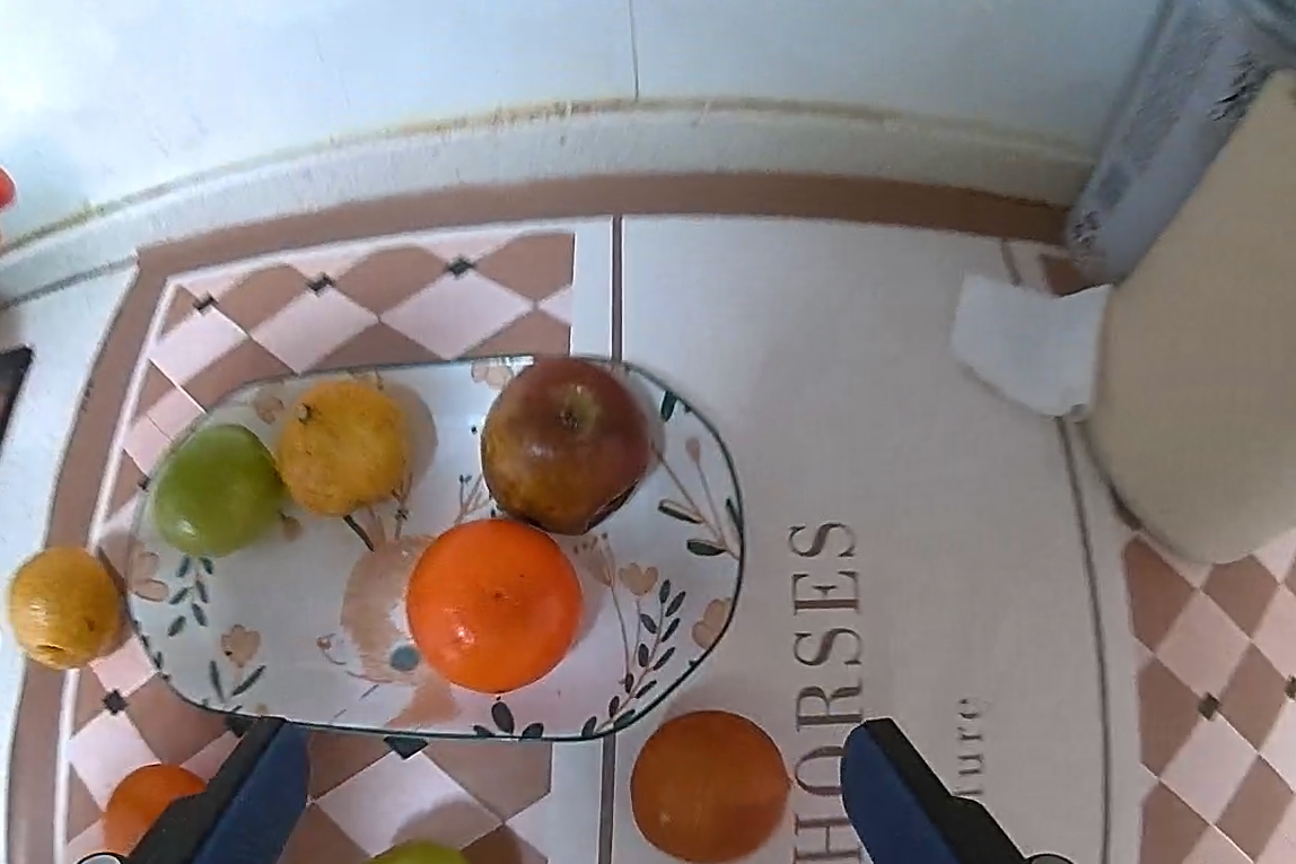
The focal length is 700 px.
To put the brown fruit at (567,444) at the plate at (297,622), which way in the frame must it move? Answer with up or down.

down

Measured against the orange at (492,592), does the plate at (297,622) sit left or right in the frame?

left

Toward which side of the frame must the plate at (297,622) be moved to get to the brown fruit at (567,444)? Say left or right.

right

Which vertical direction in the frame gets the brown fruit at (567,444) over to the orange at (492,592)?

down

